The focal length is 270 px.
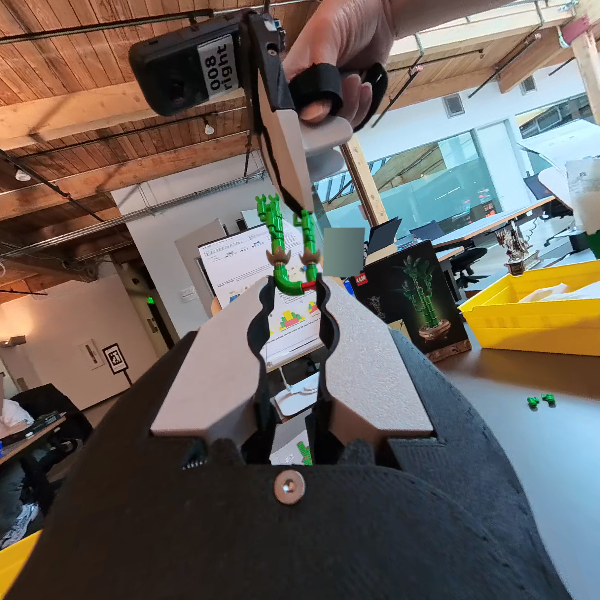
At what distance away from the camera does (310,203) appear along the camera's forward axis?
6.71 inches

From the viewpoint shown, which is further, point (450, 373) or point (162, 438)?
point (450, 373)

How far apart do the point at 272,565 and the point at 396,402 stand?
0.142ft

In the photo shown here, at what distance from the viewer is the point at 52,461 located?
2164 millimetres

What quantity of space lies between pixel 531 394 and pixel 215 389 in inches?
20.05

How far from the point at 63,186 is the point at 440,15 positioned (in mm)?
4844

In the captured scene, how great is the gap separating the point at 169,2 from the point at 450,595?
11.219 feet

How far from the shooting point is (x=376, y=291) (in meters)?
0.607

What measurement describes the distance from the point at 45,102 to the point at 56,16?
0.813 m

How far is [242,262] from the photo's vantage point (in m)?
0.716

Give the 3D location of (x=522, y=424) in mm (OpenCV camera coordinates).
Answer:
(299, 167, 359)

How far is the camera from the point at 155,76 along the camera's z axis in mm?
198

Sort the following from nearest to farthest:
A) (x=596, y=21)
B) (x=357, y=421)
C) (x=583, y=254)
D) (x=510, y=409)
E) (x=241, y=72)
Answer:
(x=357, y=421) → (x=241, y=72) → (x=510, y=409) → (x=583, y=254) → (x=596, y=21)

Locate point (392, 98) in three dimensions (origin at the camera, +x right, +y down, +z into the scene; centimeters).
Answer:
(160.6, -351.5, 466.9)

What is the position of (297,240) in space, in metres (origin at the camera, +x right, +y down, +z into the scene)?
(-0.007, -0.168, 0.746)

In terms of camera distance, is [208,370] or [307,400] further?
[307,400]

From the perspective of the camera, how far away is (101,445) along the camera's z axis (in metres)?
0.060

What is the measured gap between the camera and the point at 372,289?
608 millimetres

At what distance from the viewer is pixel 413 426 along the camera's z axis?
64 mm

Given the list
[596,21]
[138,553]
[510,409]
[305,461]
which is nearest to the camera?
[138,553]

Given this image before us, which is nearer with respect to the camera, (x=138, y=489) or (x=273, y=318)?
(x=138, y=489)

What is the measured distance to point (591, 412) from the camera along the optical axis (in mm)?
335

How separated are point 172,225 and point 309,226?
196.85 inches
